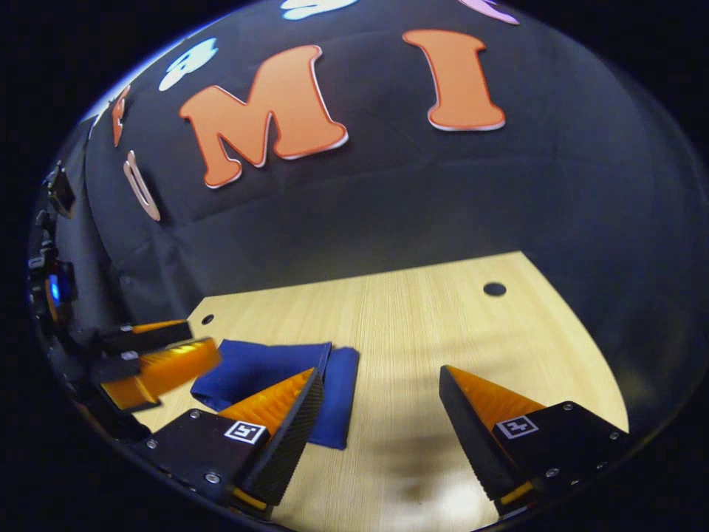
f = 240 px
**The surface at [352, 428] — depth? Answer in a sentence.**
The photo places the surface at [352, 428] at a depth of 28.1 cm.

**Which one is closer up, the surface at [487, 391] or the surface at [233, 222]? Answer in a sentence.**
Between the surface at [487, 391] and the surface at [233, 222], the one closer to the camera is the surface at [487, 391].

**Estimate how far the surface at [405, 230] lies from the surface at [233, 222] in the physical scene. Answer in a sentence.**
The Euclidean distance from the surface at [233, 222] to the surface at [405, 230] measures 44.0 cm.

